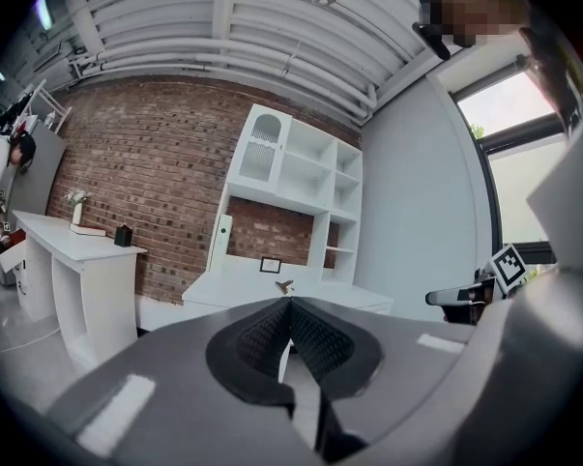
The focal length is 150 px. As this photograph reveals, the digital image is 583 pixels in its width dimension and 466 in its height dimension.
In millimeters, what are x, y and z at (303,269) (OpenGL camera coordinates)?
(94, -297, -1174)

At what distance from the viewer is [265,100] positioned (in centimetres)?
119.7

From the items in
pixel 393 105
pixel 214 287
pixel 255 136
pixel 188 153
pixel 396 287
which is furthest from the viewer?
pixel 393 105

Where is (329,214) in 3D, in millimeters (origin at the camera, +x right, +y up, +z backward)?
(268, 134, -1013)

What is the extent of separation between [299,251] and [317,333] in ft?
3.909

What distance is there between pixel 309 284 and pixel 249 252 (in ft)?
1.700

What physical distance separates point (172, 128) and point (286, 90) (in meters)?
1.236

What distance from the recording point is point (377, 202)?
4.521 feet

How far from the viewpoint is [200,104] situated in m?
0.960

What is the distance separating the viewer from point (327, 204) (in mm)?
1034

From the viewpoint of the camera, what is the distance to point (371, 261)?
1.341 meters

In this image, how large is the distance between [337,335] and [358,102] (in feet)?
7.098

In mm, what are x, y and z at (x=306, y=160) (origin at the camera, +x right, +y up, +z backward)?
(112, 520, -980)

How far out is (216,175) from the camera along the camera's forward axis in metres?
1.034

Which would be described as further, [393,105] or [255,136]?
[393,105]

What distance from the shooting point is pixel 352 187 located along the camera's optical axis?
4.020 feet

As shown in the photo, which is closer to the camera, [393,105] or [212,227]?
[212,227]

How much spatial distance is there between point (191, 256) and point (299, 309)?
114.8cm

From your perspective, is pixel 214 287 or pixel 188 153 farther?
pixel 188 153

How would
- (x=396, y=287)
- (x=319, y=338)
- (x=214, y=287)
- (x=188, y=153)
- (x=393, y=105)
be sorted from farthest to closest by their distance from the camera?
(x=393, y=105) > (x=396, y=287) > (x=188, y=153) > (x=214, y=287) > (x=319, y=338)

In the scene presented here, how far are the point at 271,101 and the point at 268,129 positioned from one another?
2.577 feet

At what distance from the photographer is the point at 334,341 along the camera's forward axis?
0.065 meters

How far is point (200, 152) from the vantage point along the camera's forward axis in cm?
98.3
